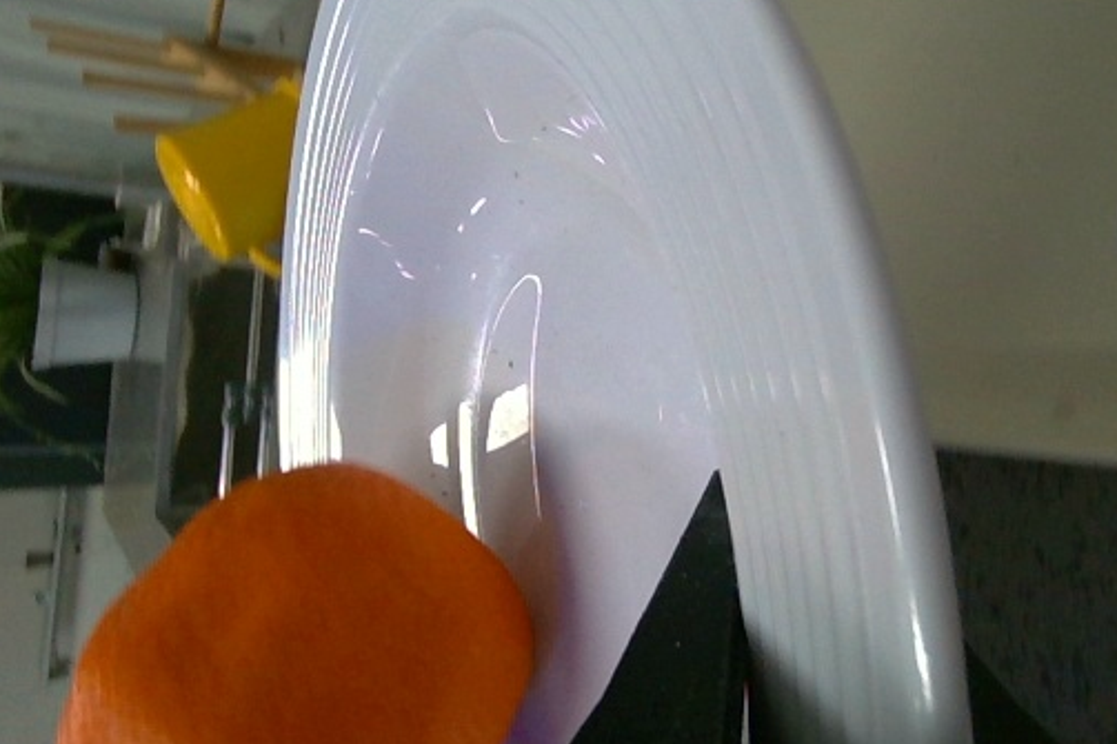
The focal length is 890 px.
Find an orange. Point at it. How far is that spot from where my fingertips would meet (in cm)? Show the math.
Where the fingertips would meet: pixel (744, 496), depth ~ 10.0 cm
Orange: pixel (320, 658), depth ~ 12.4 cm
Forward = object depth - fingertip depth = 12.4 - 10.0 = 2.4 cm
Right of the fingertips ~ -5.8 cm
Down from the fingertips ~ 2.9 cm
Total distance = sqrt(forward**2 + right**2 + down**2) = sqrt(2.4**2 + (-5.8)**2 + 2.9**2) = 6.9 cm
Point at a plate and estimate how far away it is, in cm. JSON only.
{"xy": [587, 285], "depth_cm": 15.1}
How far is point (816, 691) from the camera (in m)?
0.066
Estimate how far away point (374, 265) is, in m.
0.209
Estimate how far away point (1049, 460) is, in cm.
17.3
